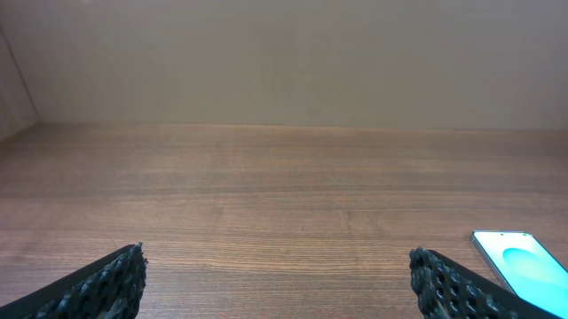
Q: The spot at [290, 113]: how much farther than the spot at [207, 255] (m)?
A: 0.308 m.
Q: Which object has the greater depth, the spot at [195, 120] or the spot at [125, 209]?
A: The spot at [195, 120].
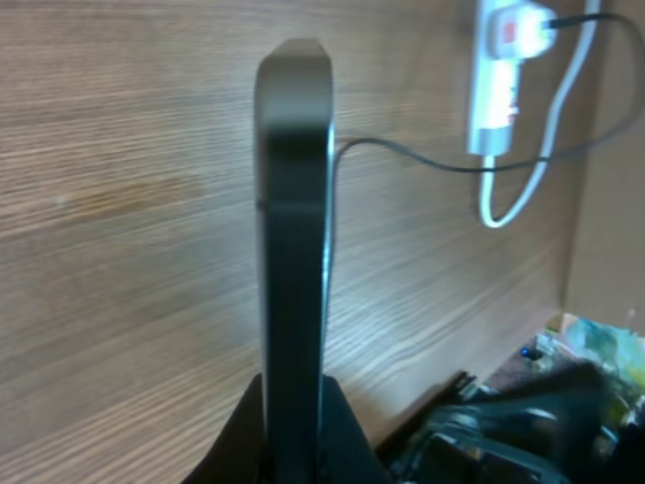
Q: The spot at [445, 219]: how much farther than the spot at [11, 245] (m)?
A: 0.288 m.
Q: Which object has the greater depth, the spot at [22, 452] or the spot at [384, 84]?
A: The spot at [384, 84].
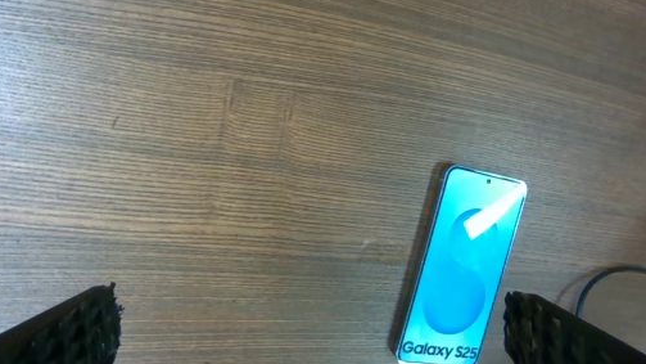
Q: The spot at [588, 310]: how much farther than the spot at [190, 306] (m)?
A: 0.099 m.
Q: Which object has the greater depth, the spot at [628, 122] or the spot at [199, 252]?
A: The spot at [628, 122].
